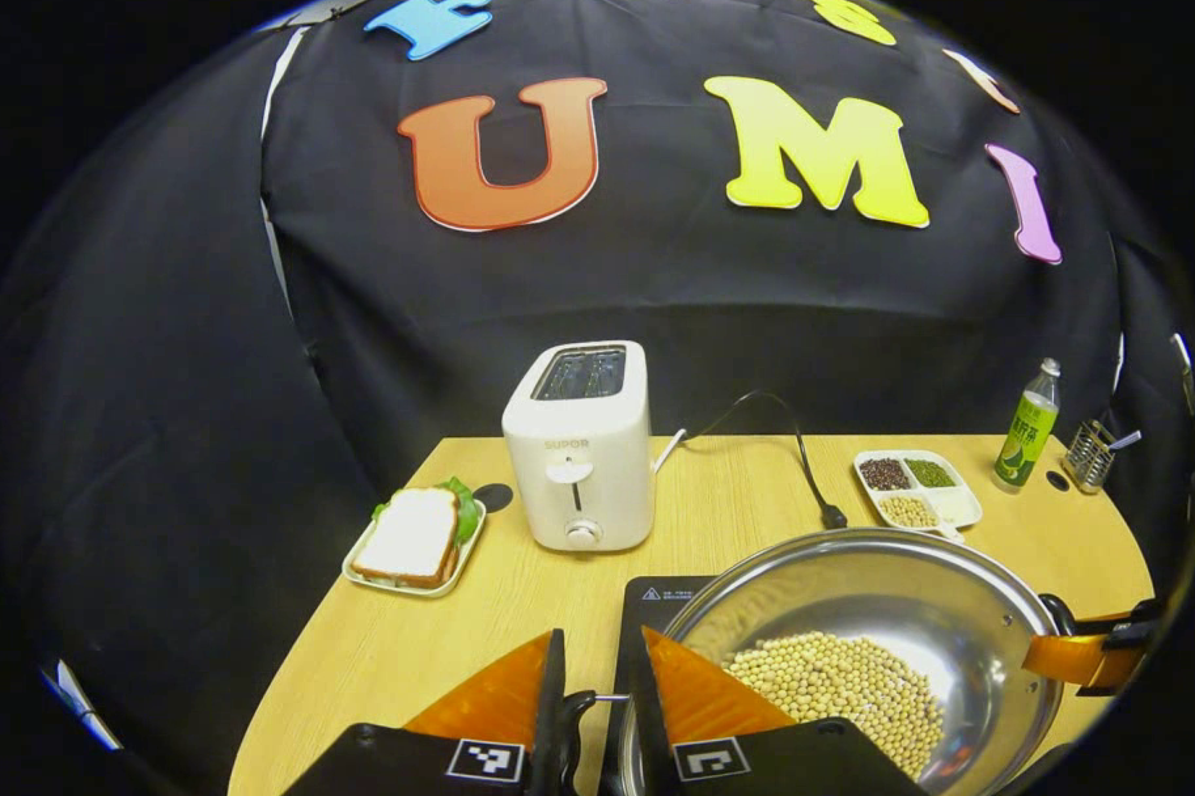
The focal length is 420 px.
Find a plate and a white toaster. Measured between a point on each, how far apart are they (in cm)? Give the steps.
Plate: pixel (422, 592), depth ≈ 32.9 cm
White toaster: pixel (580, 445), depth ≈ 31.9 cm
Gap across the image ≈ 20.4 cm
Depth gap = 32.9 - 31.9 = 1.0 cm
Straight-line distance = √(gap across the image² + depth gap²) = √(20.4² + 1.0²) = 20.4 cm
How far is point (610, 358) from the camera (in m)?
0.418
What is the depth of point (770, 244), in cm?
47.0
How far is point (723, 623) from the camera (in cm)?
19.1
